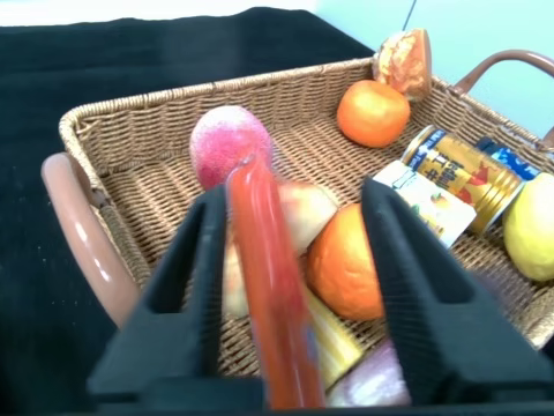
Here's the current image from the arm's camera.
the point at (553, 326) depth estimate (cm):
21.0
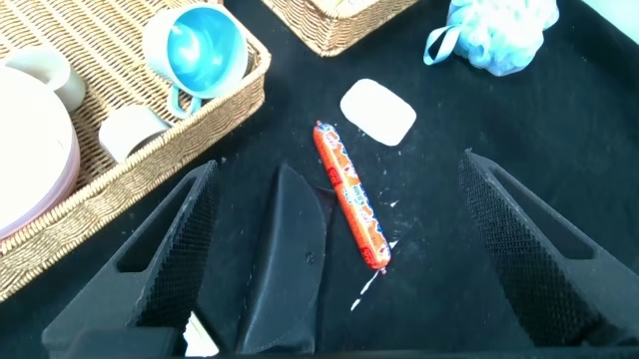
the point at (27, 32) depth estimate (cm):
34.3
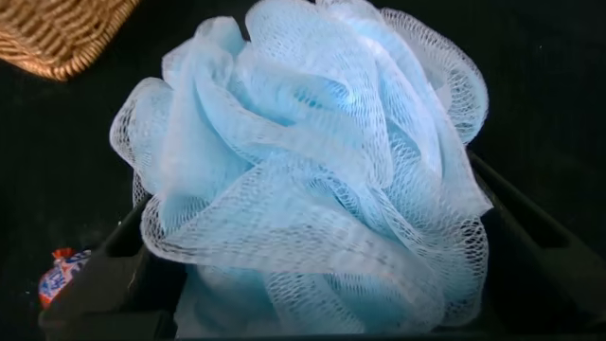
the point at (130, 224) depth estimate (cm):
8.5
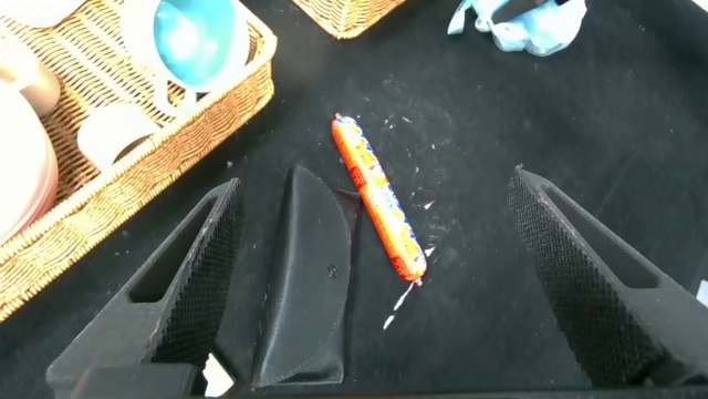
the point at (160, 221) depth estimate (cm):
30.1
